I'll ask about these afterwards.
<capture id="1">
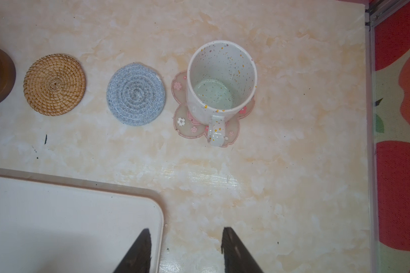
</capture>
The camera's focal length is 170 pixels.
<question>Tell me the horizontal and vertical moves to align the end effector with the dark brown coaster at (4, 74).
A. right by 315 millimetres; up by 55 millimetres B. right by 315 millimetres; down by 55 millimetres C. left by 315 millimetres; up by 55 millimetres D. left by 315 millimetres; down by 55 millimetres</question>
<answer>C</answer>
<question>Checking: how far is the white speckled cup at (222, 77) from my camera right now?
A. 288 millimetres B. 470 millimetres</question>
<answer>A</answer>
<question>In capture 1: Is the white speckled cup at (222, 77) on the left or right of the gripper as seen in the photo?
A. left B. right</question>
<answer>B</answer>
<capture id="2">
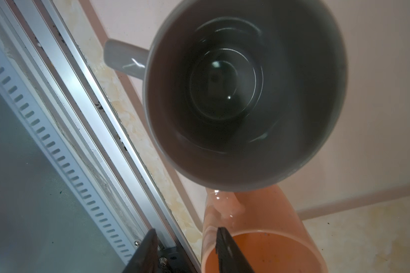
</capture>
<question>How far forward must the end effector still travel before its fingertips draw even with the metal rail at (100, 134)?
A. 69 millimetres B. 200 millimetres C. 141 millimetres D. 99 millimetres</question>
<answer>C</answer>
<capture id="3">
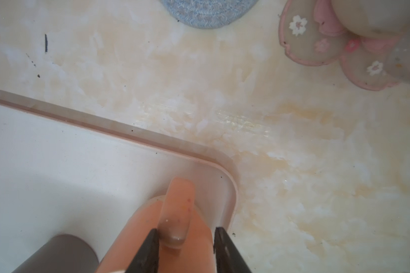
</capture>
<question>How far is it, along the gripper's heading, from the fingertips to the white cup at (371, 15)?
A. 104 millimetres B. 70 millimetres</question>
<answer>B</answer>
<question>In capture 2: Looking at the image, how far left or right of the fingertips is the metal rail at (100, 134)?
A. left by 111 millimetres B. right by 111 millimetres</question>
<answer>A</answer>
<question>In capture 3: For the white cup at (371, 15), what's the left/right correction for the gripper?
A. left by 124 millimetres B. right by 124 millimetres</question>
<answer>B</answer>
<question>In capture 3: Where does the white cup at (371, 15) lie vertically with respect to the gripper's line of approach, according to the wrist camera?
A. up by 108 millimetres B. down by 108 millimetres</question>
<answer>A</answer>
